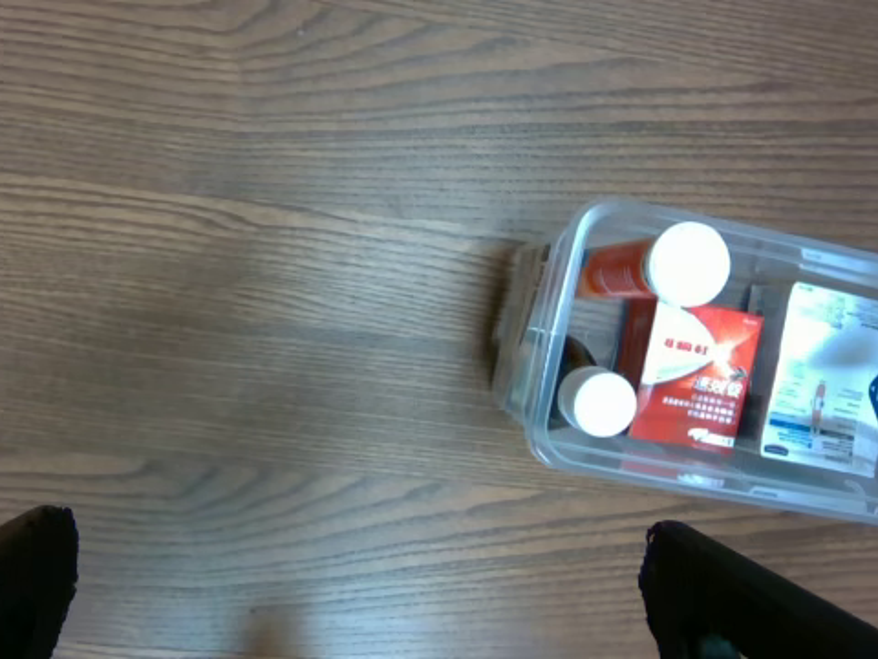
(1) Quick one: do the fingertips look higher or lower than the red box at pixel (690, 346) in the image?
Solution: The fingertips are lower in the image.
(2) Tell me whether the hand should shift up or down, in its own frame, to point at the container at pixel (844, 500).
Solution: Shift down.
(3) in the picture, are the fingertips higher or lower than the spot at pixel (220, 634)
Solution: The fingertips are higher in the picture.
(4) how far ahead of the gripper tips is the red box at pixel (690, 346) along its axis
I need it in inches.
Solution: 9.4 inches ahead.
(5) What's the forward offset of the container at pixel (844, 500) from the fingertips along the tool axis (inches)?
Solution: Roughly 7.5 inches ahead of the tips.
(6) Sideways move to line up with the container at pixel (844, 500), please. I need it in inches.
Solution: 11.1 inches right.
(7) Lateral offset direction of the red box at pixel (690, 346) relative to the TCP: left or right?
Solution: I'm going with right.
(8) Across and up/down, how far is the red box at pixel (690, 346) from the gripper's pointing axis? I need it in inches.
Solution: You'd move 7.8 inches right and 3.6 inches down.
